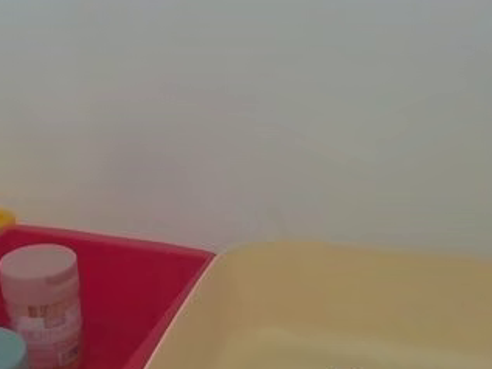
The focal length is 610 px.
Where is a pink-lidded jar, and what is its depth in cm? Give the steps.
Location: (41, 278)
Opposite edges: (9, 316), (80, 307)
Span in the image = √((80 − 9)² + (316 − 307)²) = 72 px
Real span ≈ 4.5 cm
Depth = focal length × real span / span in the image = 610 × 4.5 / 72 = 38.1 cm
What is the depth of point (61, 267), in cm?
38.0
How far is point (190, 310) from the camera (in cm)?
35.2
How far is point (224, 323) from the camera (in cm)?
42.7
